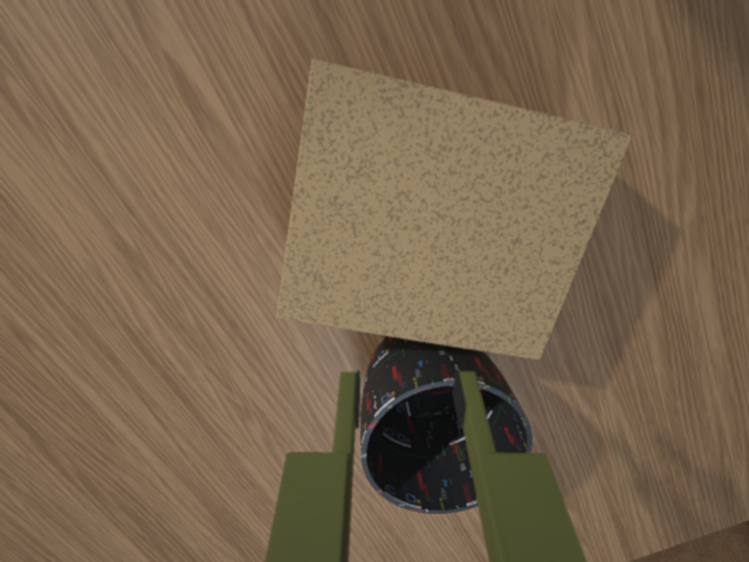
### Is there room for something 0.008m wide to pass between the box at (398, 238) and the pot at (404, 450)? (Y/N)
Y

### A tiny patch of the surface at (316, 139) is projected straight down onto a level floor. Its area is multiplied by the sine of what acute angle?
90°

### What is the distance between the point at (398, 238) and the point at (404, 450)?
0.192m

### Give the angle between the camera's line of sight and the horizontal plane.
67°

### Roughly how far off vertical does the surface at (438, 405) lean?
90°

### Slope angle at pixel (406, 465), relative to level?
87°

